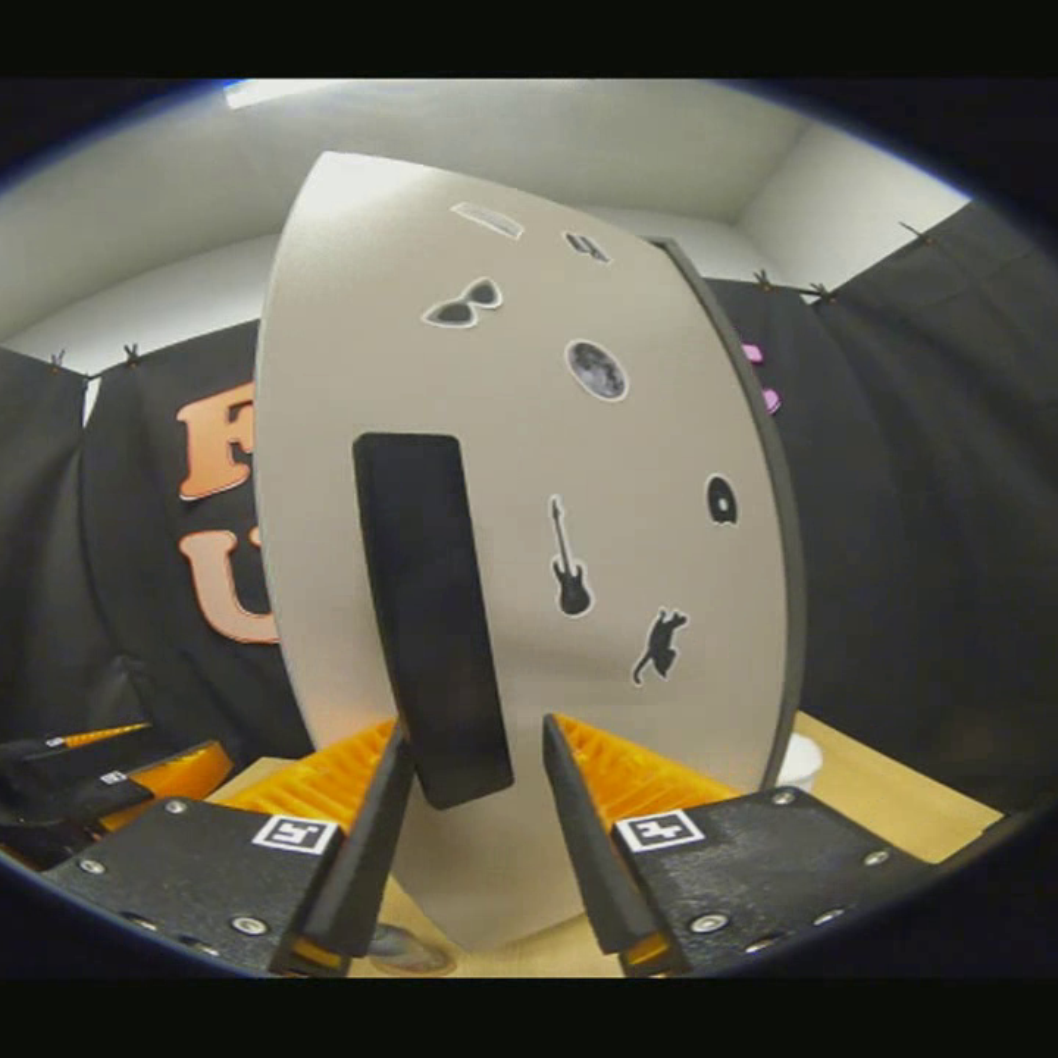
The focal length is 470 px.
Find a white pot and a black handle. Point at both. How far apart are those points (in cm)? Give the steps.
White pot: at (792, 757), depth: about 26.0 cm
Black handle: at (426, 589), depth: about 11.7 cm
Gap across the image: about 31.1 cm
Depth gap = 26.0 - 11.7 = 14.3 cm
Total distance = sqrt(gap across the image^2 + depth gap^2) = sqrt(31.1^2 + 14.3^2) = 34.2 cm
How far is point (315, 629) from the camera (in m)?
0.114
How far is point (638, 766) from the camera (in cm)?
9.1
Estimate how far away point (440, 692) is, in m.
0.117
